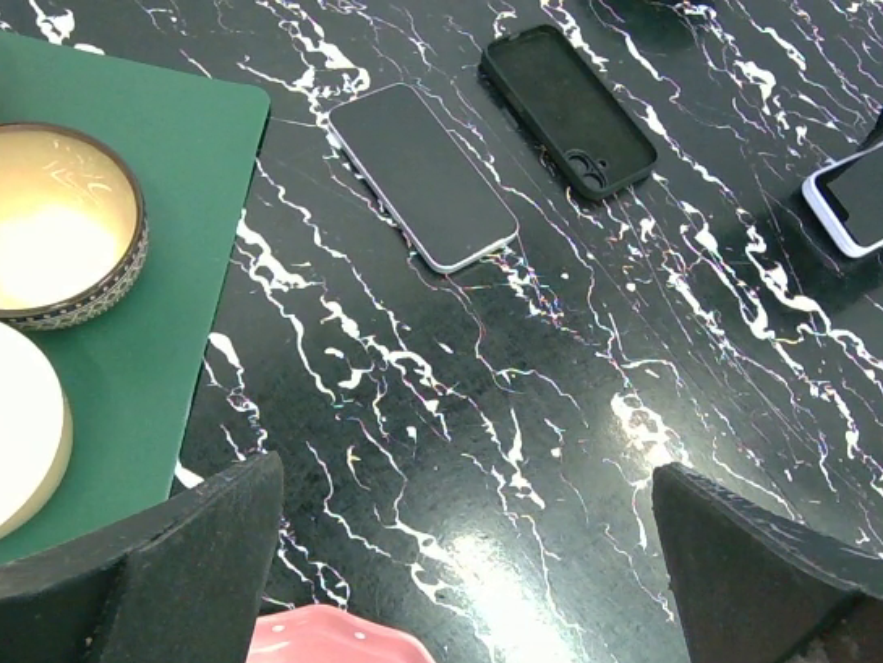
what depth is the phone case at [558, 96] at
0.484m

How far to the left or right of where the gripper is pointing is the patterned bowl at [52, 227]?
Left: 0.237m

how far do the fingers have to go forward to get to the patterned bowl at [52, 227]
0.213m

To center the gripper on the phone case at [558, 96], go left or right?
Right

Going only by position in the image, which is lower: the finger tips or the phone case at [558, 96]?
The finger tips

